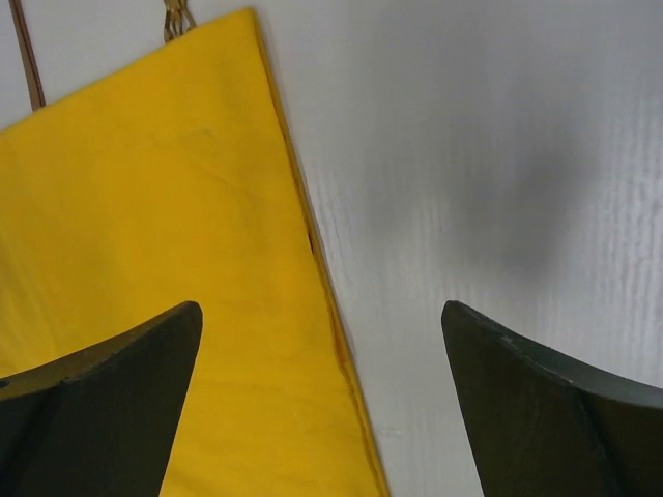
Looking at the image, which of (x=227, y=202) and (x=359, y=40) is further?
(x=227, y=202)

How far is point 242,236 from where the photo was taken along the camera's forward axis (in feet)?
0.715

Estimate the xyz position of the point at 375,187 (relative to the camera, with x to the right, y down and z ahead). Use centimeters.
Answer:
(1.9, -2.8, 17.8)

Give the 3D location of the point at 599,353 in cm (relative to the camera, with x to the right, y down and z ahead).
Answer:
(10.6, 4.0, 15.8)

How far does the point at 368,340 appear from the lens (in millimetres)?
205

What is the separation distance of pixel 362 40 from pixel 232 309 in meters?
0.157

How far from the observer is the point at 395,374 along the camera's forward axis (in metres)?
0.204

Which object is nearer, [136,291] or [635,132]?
[635,132]

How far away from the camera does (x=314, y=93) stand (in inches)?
6.96

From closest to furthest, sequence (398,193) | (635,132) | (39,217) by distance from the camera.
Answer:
(635,132), (398,193), (39,217)

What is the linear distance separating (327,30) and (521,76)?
0.256 feet

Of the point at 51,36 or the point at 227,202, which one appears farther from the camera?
the point at 51,36

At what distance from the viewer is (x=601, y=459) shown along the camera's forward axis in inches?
2.54

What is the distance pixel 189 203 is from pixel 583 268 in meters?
0.194

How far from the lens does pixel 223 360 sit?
0.841 feet

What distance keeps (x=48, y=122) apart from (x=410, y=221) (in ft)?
0.803

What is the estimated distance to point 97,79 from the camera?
0.231 m

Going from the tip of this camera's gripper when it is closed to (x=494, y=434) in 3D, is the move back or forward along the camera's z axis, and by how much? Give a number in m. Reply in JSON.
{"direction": "back", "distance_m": 0.044}

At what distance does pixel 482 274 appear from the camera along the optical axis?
16.9 cm

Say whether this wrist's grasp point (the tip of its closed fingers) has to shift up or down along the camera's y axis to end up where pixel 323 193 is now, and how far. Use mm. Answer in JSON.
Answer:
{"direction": "up", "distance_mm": 48}

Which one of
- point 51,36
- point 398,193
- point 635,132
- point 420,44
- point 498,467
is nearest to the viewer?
point 498,467

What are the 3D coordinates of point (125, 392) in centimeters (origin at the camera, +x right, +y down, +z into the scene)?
(-4.7, 3.2, 9.2)

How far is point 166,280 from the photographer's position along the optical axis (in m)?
0.257

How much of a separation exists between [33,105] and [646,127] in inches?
13.04

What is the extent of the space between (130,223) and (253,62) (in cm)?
13.5

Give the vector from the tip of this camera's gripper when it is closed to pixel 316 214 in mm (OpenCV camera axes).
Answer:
(-3, -38, 46)

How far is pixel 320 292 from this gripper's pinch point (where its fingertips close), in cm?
5.7
